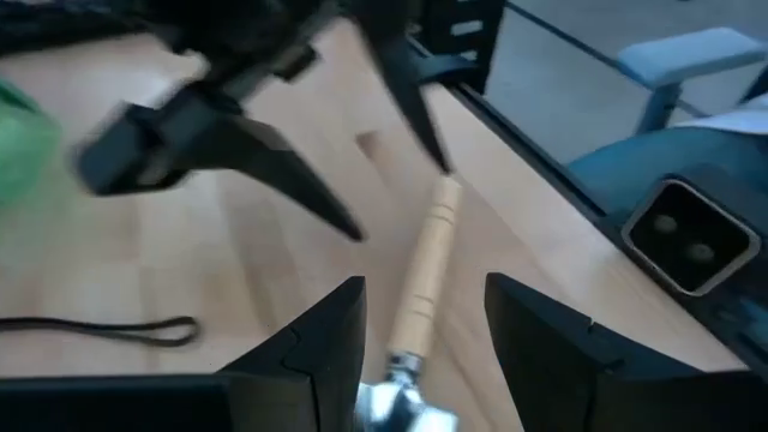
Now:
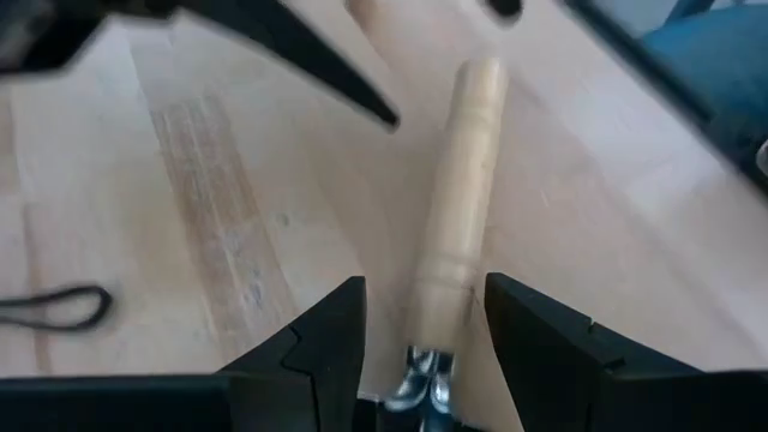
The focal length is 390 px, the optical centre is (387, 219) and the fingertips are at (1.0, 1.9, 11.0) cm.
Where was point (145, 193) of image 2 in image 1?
[220, 262]
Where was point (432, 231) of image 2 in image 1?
[406, 283]
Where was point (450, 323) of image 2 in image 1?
[421, 340]
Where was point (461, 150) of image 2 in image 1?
[426, 236]
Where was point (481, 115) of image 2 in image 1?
[442, 214]
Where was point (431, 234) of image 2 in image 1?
[406, 287]
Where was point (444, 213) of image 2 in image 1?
[414, 273]
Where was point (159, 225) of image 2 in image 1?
[229, 281]
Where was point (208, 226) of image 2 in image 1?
[261, 282]
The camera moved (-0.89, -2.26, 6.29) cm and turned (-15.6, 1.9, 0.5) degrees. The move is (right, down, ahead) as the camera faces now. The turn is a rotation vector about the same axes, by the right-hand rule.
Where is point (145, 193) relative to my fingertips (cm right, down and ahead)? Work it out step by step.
Same point in image 1: (220, 262)
Lens distortion: small
Without the rotation = (220, 262) rotated by (15.6, -1.9, -0.5) degrees = (203, 156)
Disparity in x = 203 - 145 = 58 px
Pixels from centre = 203 - 387 = -184 px
Depth = (focal length * move right - pixels from centre * move ahead) / disparity = (390 * (-0.89) - (-184) * 6.29) / 58 = (-347.1 - (-1157.36)) / 58 = 810.26 / 58 = 14.0 cm
Right of the camera = (x - centre x) * depth / focal length = (145 - 387) * 14.0 / 390 = -8.7 cm
Down from the camera = (y - centre y) * depth / focal length = (193 - 219) * 14.0 / 390 = -0.9 cm
From the fingertips = (right, down, depth) - fingertips = (-8.7, -0.9, 14.0) - (1.0, 1.9, 11.0) = (-9.7, -2.8, 3.0) cm
Between the fingers? no
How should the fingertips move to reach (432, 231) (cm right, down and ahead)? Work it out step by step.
Same point in image 1: (406, 283)
Lens distortion: small
Without the rotation = (406, 283) rotated by (15.6, -1.9, -0.5) degrees = (393, 176)
Disparity in y = 176 - 231 = -55 px
Pixels from centre = 176 - 219 = -43 px
Depth = (focal length * move down - pixels from centre * move ahead) / disparity = (390 * (-2.26) - (-43) * 6.29) / (-55) = (-881.4 - (-270.47)) / (-55) = -610.93 / (-55) = 11.1 cm
Right of the camera = (x - centre x) * depth / focal length = (432 - 387) * 11.1 / 390 = 1.3 cm
Down from the camera = (y - centre y) * depth / focal length = (231 - 219) * 11.1 / 390 = 0.3 cm
From the fingertips = (right, down, depth) - fingertips = (1.3, 0.3, 11.1) - (1.0, 1.9, 11.0) = (0.3, -1.6, 0.1) cm
Between the fingers? maybe
